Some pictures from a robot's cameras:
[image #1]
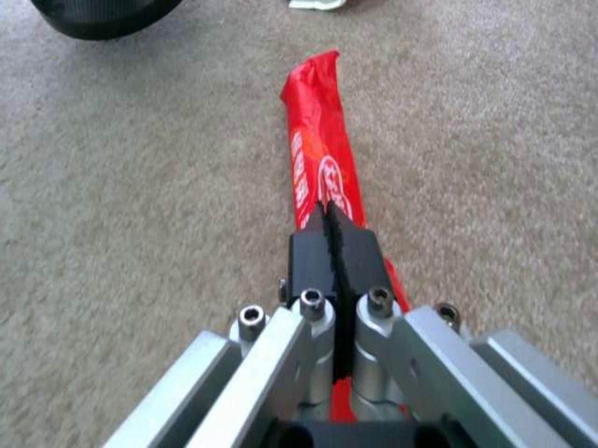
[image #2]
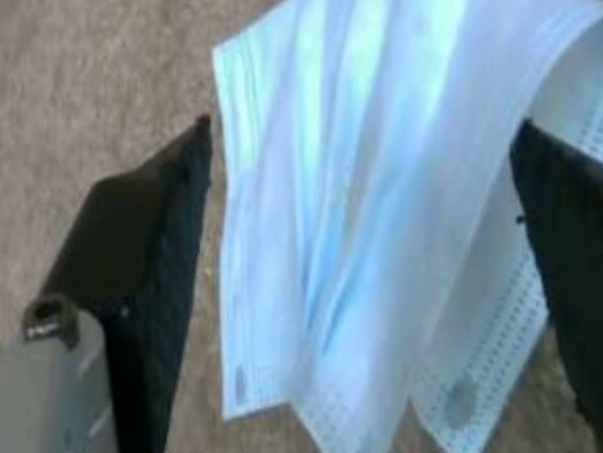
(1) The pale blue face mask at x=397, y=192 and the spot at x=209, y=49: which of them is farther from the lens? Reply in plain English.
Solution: That would be the spot at x=209, y=49.
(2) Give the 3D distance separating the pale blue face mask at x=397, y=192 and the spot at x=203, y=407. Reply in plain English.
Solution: Approximately 98 millimetres.
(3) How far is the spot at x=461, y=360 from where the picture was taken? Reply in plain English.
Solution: Looks like 153 millimetres.
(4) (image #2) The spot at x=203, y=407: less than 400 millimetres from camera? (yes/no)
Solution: yes
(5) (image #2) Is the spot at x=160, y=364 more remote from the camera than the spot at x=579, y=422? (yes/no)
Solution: no
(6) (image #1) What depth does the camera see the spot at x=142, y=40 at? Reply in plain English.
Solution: Approximately 331 millimetres.
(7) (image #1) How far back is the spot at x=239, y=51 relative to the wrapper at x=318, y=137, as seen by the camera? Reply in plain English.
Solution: Estimated 115 millimetres.
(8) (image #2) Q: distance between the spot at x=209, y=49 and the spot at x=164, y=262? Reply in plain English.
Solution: 153 millimetres or so.
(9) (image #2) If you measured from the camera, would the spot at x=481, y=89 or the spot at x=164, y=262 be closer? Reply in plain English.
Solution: Looks like the spot at x=164, y=262.
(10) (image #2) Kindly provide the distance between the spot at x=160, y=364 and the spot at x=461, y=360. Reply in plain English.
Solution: Roughly 80 millimetres in a straight line.
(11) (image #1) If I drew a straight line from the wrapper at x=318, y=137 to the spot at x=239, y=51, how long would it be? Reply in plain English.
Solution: My estimate is 164 millimetres.
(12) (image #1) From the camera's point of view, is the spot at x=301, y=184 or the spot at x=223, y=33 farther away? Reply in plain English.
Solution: The spot at x=223, y=33 is deeper.
